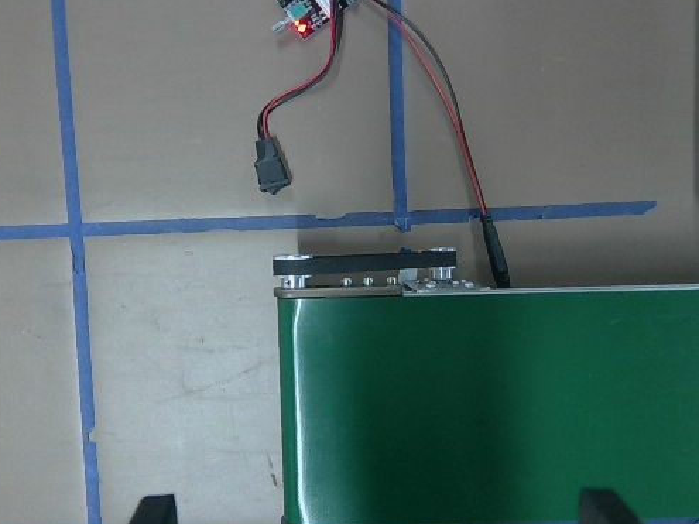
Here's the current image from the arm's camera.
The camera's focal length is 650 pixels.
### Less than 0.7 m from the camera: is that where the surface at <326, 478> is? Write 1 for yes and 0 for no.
1

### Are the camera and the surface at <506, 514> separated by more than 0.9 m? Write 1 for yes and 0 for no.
0

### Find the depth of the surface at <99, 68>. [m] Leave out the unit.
0.466

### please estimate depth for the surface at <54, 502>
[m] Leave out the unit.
0.488

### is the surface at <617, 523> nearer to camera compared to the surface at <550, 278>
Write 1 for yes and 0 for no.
1

